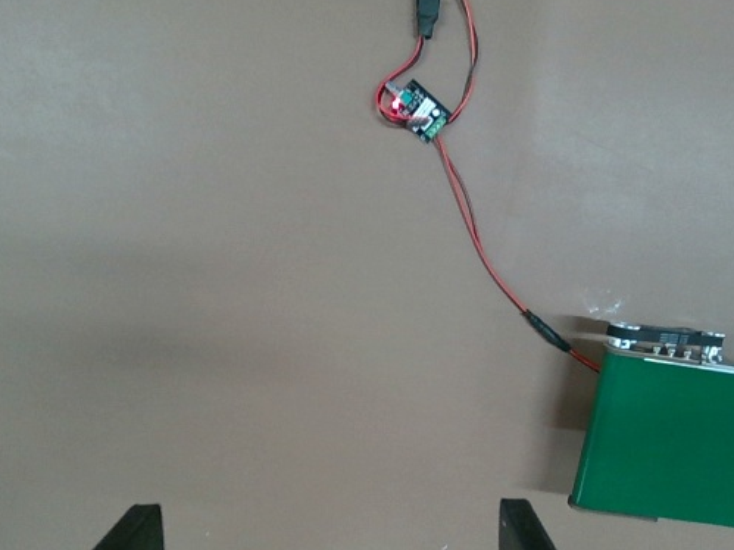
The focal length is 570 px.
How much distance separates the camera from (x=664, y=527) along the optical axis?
59.4cm

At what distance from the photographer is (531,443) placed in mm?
581

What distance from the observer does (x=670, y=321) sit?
0.564 metres

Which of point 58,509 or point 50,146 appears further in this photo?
point 58,509

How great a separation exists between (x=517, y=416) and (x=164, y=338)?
0.365m

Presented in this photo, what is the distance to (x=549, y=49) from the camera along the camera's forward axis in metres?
0.530

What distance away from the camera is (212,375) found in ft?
1.869

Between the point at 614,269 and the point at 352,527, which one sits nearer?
the point at 614,269

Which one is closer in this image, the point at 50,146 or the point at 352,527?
the point at 50,146

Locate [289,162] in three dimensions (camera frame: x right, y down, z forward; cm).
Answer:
(-7.3, -10.6, 54.3)

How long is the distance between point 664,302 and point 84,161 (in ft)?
1.897

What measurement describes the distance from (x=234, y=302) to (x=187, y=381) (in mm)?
96

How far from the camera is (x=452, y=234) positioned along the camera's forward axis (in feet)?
1.812

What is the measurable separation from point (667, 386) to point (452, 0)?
1.306 feet

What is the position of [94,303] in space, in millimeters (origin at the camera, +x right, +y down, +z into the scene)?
(-268, 29, 559)

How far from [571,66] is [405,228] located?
21.4cm

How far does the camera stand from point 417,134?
21.22 inches

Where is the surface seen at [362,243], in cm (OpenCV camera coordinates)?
(-0.4, -3.0, 55.3)

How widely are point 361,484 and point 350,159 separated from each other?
0.331 metres

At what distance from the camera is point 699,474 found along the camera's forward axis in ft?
1.679

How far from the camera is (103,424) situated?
1.889ft
